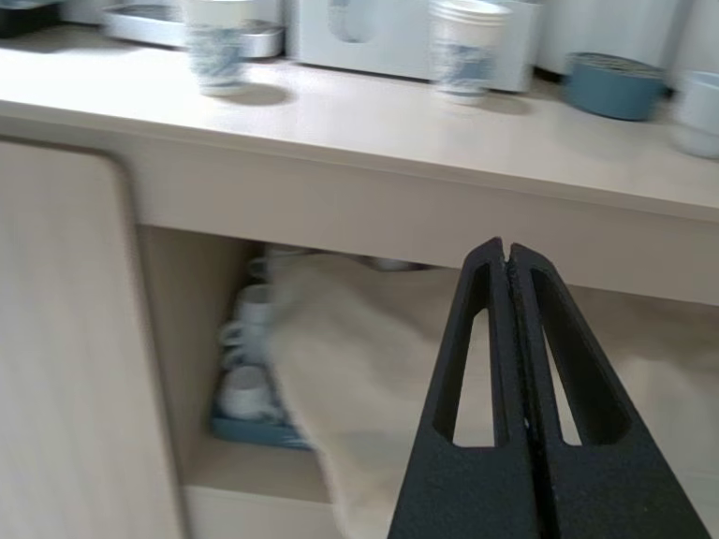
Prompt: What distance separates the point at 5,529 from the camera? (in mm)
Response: About 920 mm.

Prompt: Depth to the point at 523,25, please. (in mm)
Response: About 699 mm.

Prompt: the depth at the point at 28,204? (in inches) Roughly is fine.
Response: About 24 in.

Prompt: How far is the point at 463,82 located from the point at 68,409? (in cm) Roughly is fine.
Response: About 58 cm.

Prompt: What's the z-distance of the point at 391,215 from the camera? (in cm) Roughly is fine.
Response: About 57 cm.

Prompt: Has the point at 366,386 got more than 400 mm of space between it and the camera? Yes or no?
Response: Yes.

